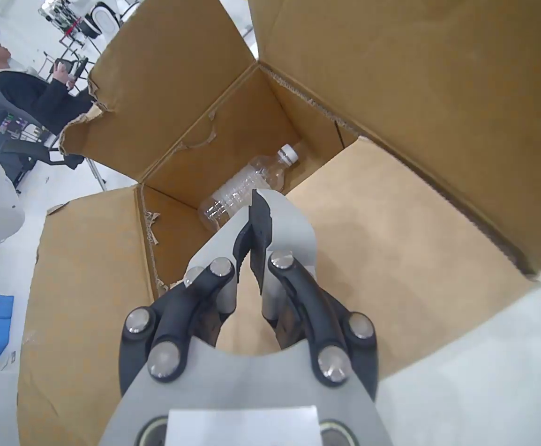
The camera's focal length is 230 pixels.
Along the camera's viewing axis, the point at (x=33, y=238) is 235.5 cm out.
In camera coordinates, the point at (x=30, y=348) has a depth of 17.8 cm.
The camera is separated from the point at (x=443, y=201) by 12.3 cm.
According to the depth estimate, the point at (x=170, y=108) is 25.3 cm from the camera.
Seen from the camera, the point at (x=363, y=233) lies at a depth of 13.7 cm.
